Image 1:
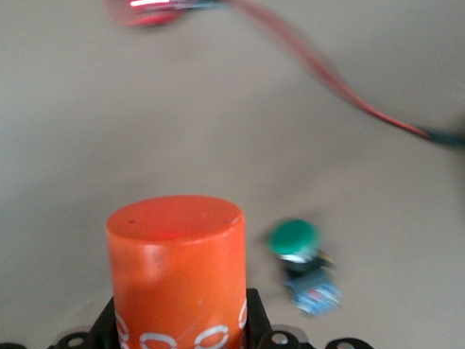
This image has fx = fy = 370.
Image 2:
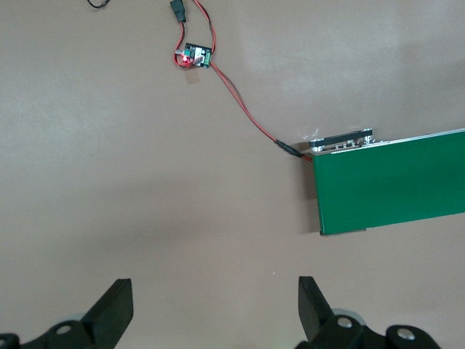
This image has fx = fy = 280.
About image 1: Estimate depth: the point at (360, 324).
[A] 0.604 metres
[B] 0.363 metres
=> B
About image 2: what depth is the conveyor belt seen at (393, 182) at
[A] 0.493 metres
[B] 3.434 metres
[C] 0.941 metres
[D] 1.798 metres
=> A
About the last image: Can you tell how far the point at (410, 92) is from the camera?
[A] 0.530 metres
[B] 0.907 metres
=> A
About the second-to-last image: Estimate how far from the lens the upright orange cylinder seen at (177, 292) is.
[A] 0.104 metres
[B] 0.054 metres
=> A
